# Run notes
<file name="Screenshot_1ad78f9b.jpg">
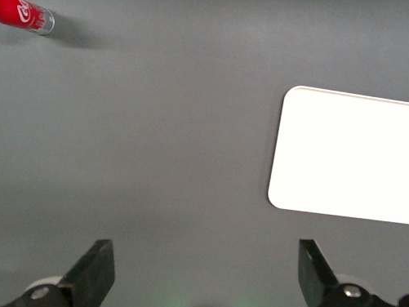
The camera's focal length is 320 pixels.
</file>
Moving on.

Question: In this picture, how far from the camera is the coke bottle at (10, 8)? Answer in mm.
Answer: ~495 millimetres

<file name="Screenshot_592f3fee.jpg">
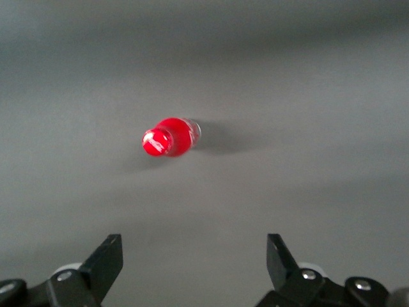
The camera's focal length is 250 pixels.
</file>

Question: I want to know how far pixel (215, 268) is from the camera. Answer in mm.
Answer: ~436 millimetres

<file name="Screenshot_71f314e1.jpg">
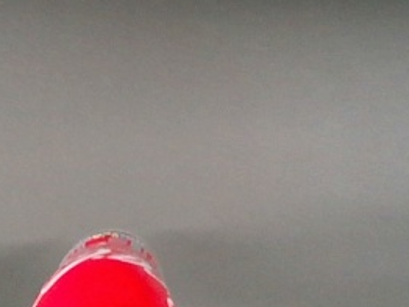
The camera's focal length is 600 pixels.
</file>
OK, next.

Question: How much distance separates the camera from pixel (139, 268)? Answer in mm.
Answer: ~188 millimetres

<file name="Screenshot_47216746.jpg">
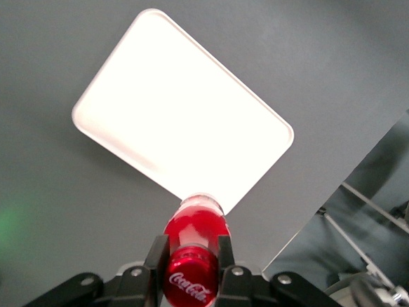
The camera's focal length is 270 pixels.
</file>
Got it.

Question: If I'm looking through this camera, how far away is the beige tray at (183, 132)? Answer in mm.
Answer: ~525 millimetres

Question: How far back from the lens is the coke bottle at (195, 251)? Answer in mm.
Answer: ~129 millimetres

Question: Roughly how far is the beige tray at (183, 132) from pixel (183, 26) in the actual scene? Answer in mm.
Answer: ~188 millimetres

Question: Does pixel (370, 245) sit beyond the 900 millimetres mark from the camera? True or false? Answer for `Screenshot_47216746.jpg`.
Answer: true

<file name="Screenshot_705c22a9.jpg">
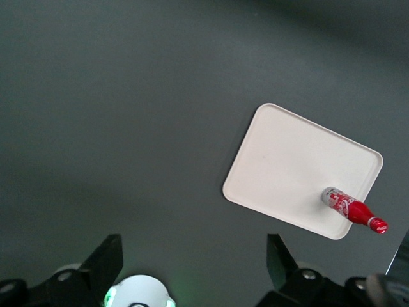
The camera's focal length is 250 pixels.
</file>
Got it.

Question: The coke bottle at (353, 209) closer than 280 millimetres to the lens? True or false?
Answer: false

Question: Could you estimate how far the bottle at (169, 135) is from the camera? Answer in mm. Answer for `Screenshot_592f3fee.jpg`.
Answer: ~255 millimetres

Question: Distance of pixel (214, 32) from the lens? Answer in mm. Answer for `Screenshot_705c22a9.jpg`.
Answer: ~555 millimetres

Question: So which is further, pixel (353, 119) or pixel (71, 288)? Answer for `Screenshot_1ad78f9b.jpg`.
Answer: pixel (353, 119)

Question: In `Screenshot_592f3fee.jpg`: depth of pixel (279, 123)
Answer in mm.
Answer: ~401 millimetres

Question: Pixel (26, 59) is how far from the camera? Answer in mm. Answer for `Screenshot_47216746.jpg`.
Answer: ~459 millimetres

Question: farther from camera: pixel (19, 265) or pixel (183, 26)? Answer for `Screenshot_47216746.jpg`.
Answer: pixel (19, 265)

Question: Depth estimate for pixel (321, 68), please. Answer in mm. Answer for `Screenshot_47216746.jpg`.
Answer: ~514 millimetres

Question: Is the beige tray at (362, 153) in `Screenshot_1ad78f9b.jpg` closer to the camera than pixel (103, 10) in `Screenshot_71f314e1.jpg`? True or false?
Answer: false

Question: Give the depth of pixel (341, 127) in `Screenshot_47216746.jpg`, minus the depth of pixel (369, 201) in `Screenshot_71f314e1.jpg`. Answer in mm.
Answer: 116 millimetres

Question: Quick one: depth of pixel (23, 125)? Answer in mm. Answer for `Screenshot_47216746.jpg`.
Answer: ~493 millimetres

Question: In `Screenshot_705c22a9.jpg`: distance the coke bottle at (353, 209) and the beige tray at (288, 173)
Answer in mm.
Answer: ~164 millimetres

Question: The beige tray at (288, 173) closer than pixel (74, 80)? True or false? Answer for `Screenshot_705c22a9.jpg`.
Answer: false

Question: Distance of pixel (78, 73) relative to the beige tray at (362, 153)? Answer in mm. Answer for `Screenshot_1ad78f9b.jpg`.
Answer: ~608 millimetres

